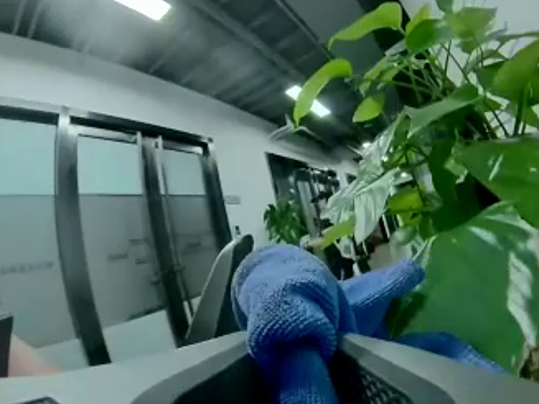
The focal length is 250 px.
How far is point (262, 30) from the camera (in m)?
2.524
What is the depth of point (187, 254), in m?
2.638
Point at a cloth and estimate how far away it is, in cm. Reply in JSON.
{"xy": [294, 312], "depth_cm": 8.0}
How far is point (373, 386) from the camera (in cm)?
6.7
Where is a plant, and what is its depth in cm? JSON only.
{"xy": [467, 122], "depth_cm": 40.9}
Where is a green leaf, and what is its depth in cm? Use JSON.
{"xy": [335, 70], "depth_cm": 44.9}
